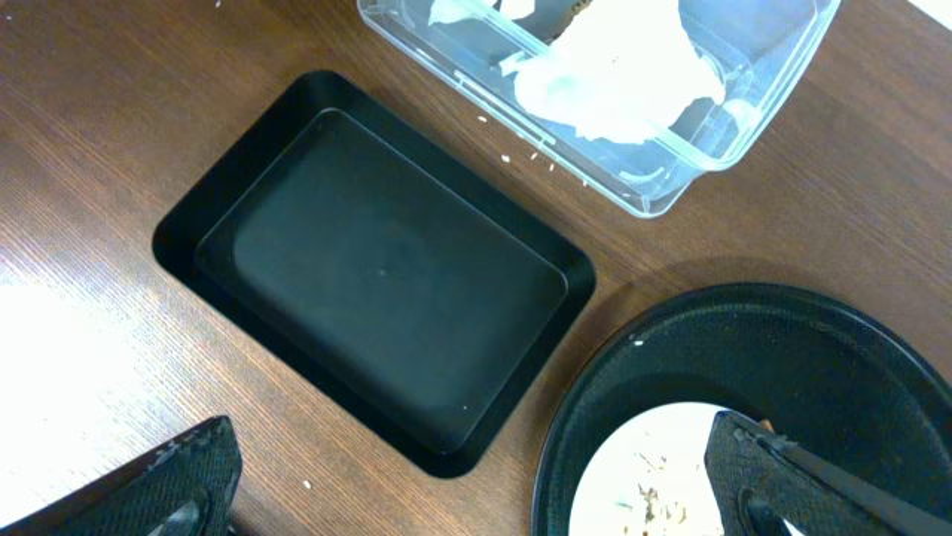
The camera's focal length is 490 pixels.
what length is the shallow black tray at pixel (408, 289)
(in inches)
10.9 inches

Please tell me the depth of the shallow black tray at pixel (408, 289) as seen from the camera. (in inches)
14.7 inches

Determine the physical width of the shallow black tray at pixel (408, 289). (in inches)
7.8 inches

